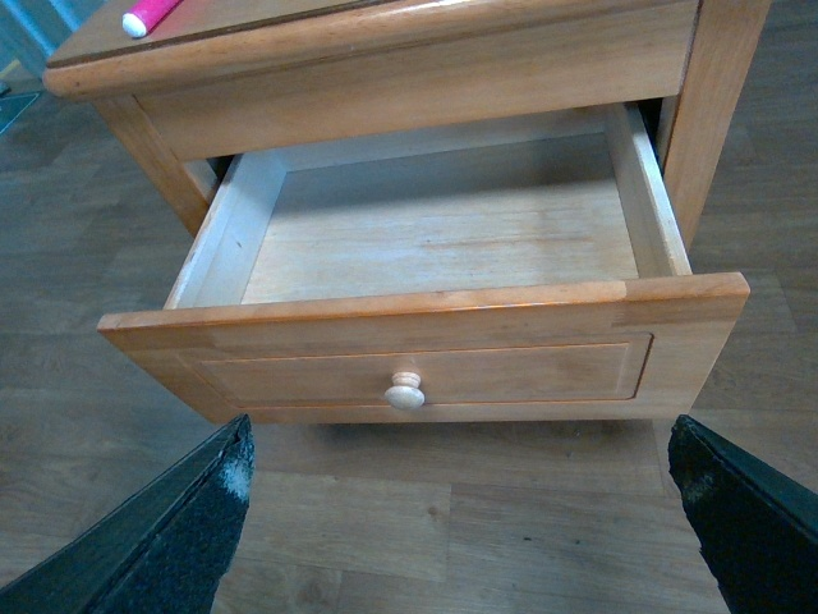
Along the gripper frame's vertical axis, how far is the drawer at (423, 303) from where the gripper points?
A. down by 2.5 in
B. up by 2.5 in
A.
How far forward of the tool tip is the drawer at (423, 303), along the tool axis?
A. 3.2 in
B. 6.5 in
B.
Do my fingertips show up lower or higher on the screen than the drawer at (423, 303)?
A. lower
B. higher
A.
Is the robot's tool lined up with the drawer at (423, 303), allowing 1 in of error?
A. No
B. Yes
A.
